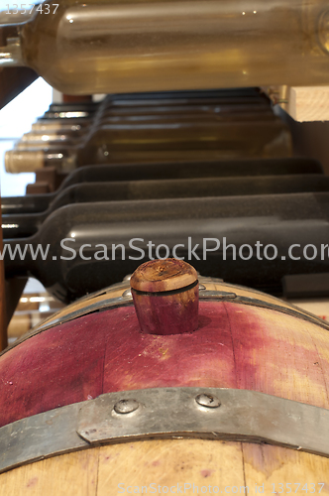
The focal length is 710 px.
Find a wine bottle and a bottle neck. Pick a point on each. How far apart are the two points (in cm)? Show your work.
Wine bottle: pixel (162, 145), depth ≈ 80.5 cm
Bottle neck: pixel (40, 160), depth ≈ 81.8 cm
Offset in the image plane ≈ 14.0 cm
Depth offset = 81.8 - 80.5 = 1.3 cm
Straight-line distance = √(offset in the image plane² + depth offset²) = √(14.0² + 1.3²) = 14.1 cm
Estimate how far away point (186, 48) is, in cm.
53.6
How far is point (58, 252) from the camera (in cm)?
55.0
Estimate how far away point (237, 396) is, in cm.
39.7
